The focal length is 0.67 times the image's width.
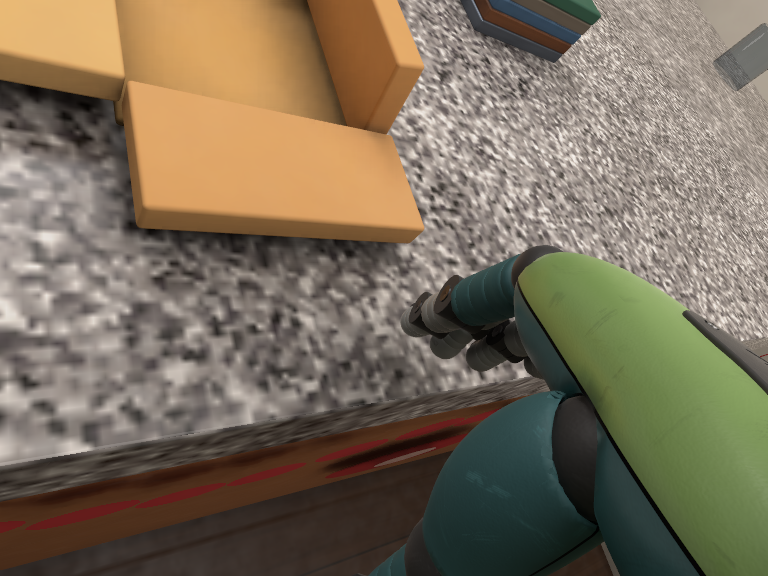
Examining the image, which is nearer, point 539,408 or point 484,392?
point 539,408

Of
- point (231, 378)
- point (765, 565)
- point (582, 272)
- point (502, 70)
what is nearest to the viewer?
point (765, 565)

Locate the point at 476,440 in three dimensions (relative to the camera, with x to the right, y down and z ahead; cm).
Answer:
(1.8, 3.0, 10.3)

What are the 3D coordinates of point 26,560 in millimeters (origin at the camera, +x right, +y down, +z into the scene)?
(-538, 410, 787)

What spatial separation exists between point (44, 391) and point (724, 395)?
0.592 feet

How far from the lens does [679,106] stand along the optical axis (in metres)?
0.729

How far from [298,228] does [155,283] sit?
0.199ft

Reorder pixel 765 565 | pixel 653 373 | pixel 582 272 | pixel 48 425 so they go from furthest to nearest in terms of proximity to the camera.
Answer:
pixel 48 425, pixel 582 272, pixel 653 373, pixel 765 565

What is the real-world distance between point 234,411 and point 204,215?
2.90 inches

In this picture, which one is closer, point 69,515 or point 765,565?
point 765,565

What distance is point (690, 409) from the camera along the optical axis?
0.078 meters

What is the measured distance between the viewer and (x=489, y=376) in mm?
275

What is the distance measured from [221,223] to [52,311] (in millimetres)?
65

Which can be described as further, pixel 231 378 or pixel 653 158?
pixel 653 158

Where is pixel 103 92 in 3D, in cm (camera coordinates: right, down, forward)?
(-11.0, -7.7, 20.5)

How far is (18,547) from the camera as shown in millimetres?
598

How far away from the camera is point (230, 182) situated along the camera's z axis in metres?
0.206

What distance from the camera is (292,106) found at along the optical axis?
0.926 ft

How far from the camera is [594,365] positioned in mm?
95

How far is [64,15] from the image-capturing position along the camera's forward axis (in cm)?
20.0

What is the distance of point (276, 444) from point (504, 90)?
34.9 cm

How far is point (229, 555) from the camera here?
43.77 inches

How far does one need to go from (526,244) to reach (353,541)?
113.4 centimetres
